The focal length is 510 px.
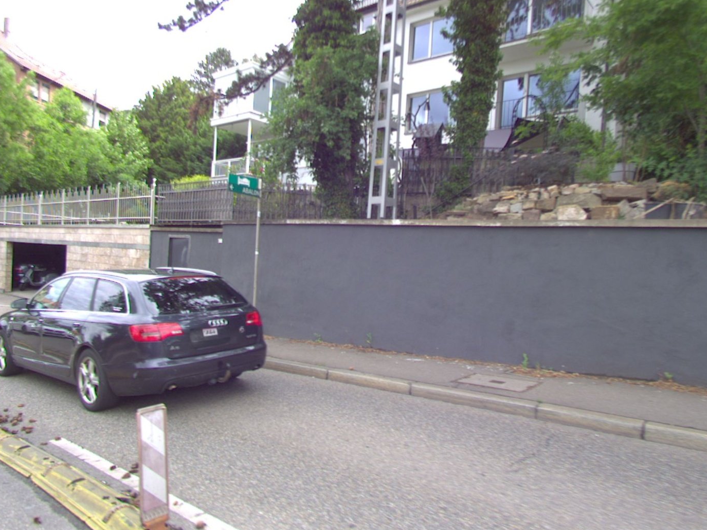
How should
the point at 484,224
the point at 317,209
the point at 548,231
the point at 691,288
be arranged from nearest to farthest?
the point at 691,288, the point at 548,231, the point at 484,224, the point at 317,209

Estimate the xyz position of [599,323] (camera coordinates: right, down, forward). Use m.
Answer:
(2.79, 0.64, 5.85)

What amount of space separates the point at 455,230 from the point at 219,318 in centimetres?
365

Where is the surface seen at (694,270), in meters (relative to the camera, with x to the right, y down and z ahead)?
(3.53, 0.05, 5.33)

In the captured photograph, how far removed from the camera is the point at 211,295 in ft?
19.5

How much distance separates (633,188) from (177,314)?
5.63m

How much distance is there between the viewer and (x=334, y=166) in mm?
9817

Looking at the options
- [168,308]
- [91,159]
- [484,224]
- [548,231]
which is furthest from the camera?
[91,159]

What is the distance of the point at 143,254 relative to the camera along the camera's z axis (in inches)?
574

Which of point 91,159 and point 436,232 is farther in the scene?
point 91,159

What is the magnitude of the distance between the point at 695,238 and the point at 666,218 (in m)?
0.34

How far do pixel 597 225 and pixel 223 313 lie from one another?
4.33m

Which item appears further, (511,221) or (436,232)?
(436,232)

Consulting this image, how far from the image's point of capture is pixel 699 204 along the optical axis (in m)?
5.63

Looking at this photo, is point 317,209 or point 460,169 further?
point 317,209

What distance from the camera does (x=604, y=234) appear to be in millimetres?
5907

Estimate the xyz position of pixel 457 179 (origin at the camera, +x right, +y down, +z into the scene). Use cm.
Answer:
(226, -181, 1112)

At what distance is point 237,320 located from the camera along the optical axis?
499cm

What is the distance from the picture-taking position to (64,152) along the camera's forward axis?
1277 inches

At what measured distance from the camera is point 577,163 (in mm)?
7366

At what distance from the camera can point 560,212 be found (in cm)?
683

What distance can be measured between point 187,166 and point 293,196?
24346mm

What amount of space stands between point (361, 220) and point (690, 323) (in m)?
4.55
